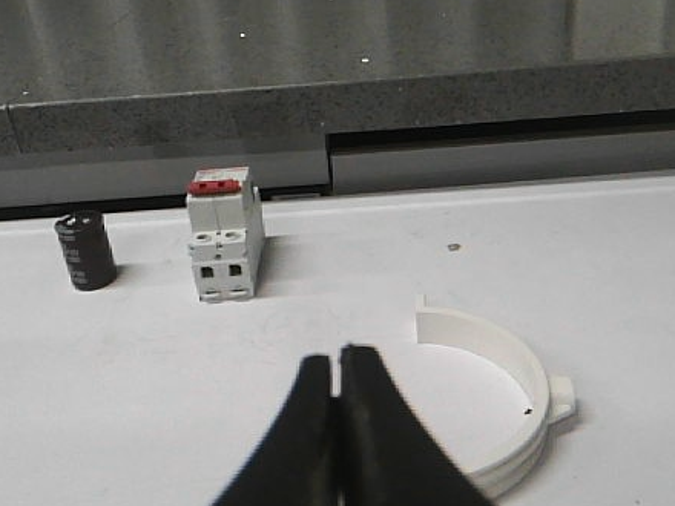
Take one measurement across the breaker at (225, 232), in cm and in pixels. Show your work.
True span ~ 8.3 cm
Opposite edges: (223, 169), (228, 300)
Span in the image = sqrt((228 - 223)**2 + (300 - 169)**2) = 131 px
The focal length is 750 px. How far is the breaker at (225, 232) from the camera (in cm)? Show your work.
Depth = focal length * true span / span in the image = 750 * 8.3 / 131 = 47.5 cm
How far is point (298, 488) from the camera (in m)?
0.077
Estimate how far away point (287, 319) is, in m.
0.454
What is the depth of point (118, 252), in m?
0.548
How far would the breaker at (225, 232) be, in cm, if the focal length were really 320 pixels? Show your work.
Depth = focal length * true span / span in the image = 320 * 8.3 / 131 = 20.3 cm
